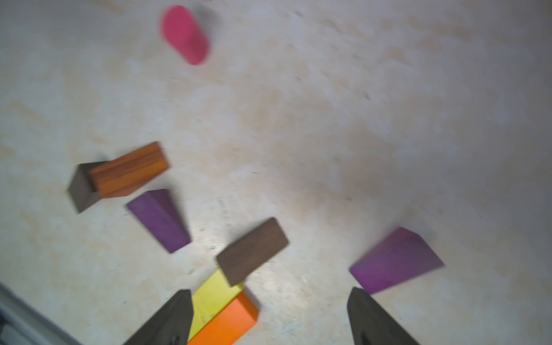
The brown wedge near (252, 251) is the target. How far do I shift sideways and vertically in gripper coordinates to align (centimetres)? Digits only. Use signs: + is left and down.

(2, 4)

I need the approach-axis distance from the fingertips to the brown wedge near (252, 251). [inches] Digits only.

3

